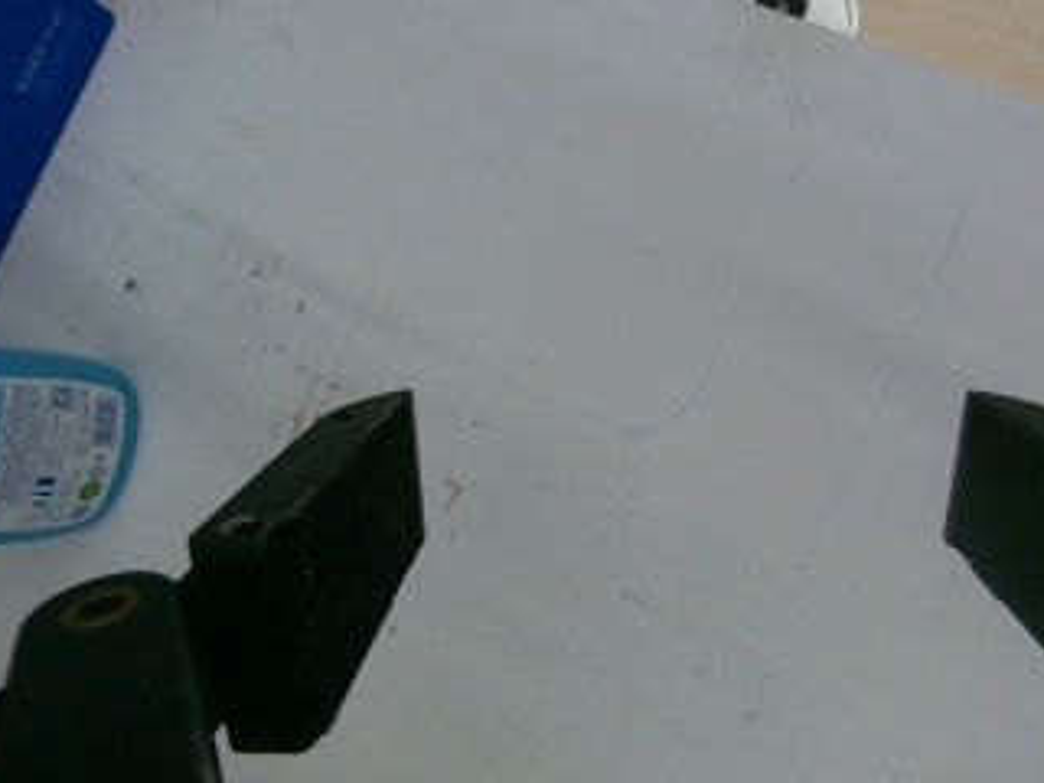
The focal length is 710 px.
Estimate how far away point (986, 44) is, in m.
0.324
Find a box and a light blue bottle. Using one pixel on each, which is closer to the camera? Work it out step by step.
Box: pixel (11, 47), depth: about 35.2 cm
Light blue bottle: pixel (30, 412), depth: about 30.8 cm
Compare the depths: 30.8 < 35.2
Closer to the camera: light blue bottle
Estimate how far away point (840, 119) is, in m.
0.316
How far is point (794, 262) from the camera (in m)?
0.313
